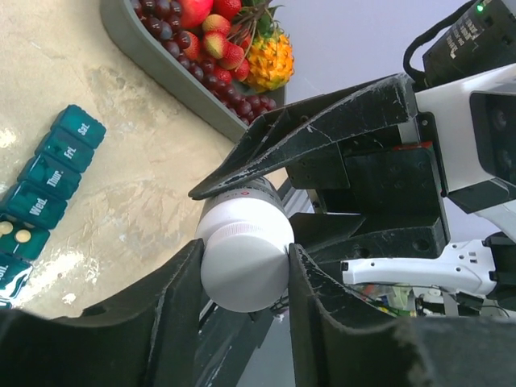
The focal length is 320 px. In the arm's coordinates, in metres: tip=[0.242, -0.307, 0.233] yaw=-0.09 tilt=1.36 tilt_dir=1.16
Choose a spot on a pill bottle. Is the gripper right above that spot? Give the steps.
Pill bottle: pixel (244, 229)
Where the gripper would land: (35, 275)
Offset right in the image ≈ -0.018 m (as if seen from straight overhead; perspective puts the point's pixel right of the landing spot)
Offset up in the image ≈ 0.003 m
Image right, in the arm's axes = (cos(yaw), sin(yaw)) = (cos(-0.09), sin(-0.09)) = (0.996, -0.090)
Image up, in the arm's axes = (-sin(yaw), cos(yaw)) = (0.090, 0.996)
Move = offset right · image right + offset up · image up = -0.018 · (0.996, -0.090) + 0.003 · (0.090, 0.996) = (-0.018, 0.005) m
Goal = tip + move = (0.242, -0.307) + (-0.018, 0.005) = (0.224, -0.302) m
Distance to move = √((-0.018)² + 0.005²) = 0.019 m
Lined up (within 0.02 m)? 0.019 < 0.02, so yes
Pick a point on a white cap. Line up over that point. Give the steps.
White cap: pixel (244, 269)
Where the gripper would land: (35, 275)
Offset right in the image ≈ -0.014 m (as if seen from straight overhead; perspective puts the point's pixel right of the landing spot)
Offset up in the image ≈ -0.012 m
Image right, in the arm's axes = (cos(yaw), sin(yaw)) = (cos(-0.09), sin(-0.09)) = (0.996, -0.090)
Image up, in the arm's axes = (-sin(yaw), cos(yaw)) = (0.090, 0.996)
Move = offset right · image right + offset up · image up = -0.014 · (0.996, -0.090) + (-0.012) · (0.090, 0.996) = (-0.015, -0.011) m
Goal = tip + move = (0.242, -0.307) + (-0.015, -0.011) = (0.227, -0.318) m
Distance to move = √((-0.015)² + (-0.011)²) = 0.019 m
Lined up to begin with (within 0.02 m)? 0.019 < 0.02, so yes
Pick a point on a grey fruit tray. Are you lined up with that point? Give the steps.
Grey fruit tray: pixel (126, 30)
Where the gripper would land: (35, 275)
Offset right in the image ≈ 0.011 m
Offset up in the image ≈ 0.255 m
Image right, in the arm's axes = (cos(yaw), sin(yaw)) = (cos(-0.09), sin(-0.09)) = (0.996, -0.090)
Image up, in the arm's axes = (-sin(yaw), cos(yaw)) = (0.090, 0.996)
Move = offset right · image right + offset up · image up = 0.011 · (0.996, -0.090) + 0.255 · (0.090, 0.996) = (0.034, 0.253) m
Goal = tip + move = (0.242, -0.307) + (0.034, 0.253) = (0.276, -0.054) m
Distance to move = √(0.034² + 0.253²) = 0.255 m
Lined up (within 0.02 m)? 0.255 ≥ 0.02, so no
